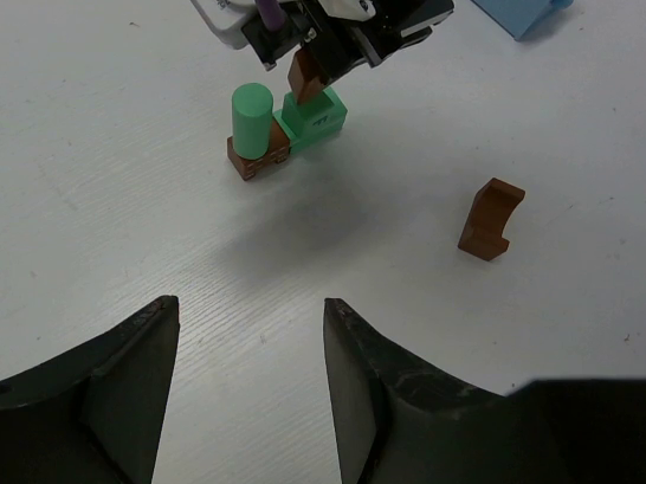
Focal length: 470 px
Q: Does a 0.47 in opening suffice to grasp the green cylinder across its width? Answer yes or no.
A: No
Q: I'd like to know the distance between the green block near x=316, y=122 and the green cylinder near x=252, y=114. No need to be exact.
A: 3 in
